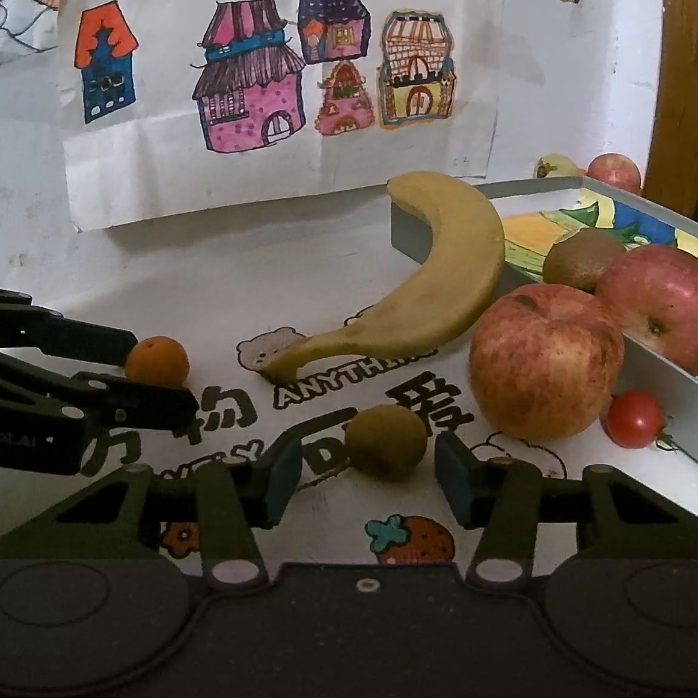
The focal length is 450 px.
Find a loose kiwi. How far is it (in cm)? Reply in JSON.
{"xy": [386, 441], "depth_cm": 15.4}
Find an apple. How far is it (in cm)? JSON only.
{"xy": [664, 305], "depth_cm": 16.4}
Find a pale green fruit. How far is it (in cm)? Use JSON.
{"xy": [556, 166], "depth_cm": 42.6}
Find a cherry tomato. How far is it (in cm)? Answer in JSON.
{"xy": [634, 419], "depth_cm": 16.2}
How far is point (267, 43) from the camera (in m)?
0.256
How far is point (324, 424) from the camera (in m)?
0.185
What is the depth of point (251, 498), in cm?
9.1
